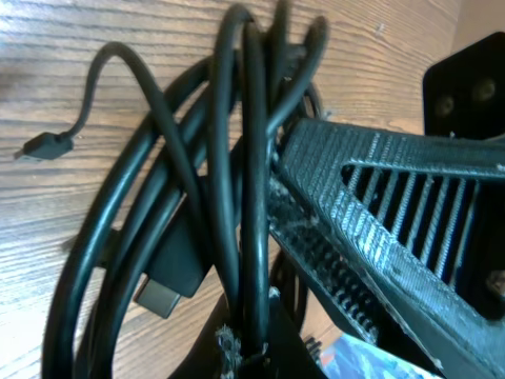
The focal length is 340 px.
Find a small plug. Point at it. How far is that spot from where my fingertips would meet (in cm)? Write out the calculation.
Where the fingertips would meet: at (253, 311), depth ≈ 9.5 cm
Small plug: at (48, 145), depth ≈ 21.6 cm
Forward = object depth - fingertip depth = 21.6 - 9.5 = 12.1 cm
Right of the fingertips ≈ -13.1 cm
Down from the fingertips ≈ -6.2 cm
Distance = √(forward² + right² + down²) = √(12.1² + (-13.1)² + (-6.2)²) = 18.9 cm
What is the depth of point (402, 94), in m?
0.60
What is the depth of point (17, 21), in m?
0.19
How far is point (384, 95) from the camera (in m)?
0.55
